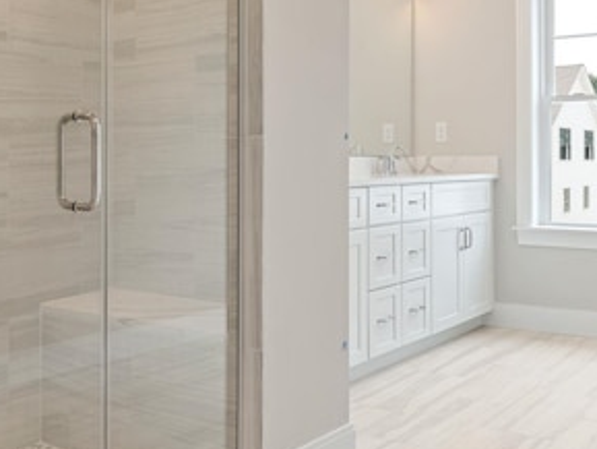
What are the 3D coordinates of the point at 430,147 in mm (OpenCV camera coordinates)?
(821, -475, 5027)

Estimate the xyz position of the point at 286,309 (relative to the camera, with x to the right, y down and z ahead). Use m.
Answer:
(-0.03, 0.24, 2.37)

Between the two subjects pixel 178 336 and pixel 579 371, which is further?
pixel 579 371

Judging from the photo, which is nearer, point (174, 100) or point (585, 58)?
point (174, 100)

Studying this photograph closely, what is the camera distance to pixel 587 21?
4554 mm

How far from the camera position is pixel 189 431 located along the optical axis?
7.49 feet

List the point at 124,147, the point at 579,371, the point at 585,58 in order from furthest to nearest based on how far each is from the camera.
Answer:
the point at 585,58 → the point at 579,371 → the point at 124,147

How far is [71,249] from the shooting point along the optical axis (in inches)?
86.2

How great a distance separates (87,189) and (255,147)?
465mm

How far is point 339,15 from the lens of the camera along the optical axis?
255cm

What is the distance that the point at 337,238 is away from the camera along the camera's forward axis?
258cm

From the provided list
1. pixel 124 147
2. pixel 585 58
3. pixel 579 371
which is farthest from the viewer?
pixel 585 58

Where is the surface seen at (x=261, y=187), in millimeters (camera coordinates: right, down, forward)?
(-102, -105, 2286)

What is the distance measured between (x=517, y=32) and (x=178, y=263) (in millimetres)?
3117

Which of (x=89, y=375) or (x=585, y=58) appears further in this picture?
(x=585, y=58)

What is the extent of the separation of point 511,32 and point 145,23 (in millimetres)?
3084

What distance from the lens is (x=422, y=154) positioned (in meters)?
5.06

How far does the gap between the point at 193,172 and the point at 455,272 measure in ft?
7.82

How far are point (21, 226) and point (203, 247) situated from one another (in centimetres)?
49

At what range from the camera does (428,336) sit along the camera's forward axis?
13.5 ft

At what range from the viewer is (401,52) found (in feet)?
16.1

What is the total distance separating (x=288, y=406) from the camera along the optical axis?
7.83ft

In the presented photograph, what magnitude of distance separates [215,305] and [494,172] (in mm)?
2893
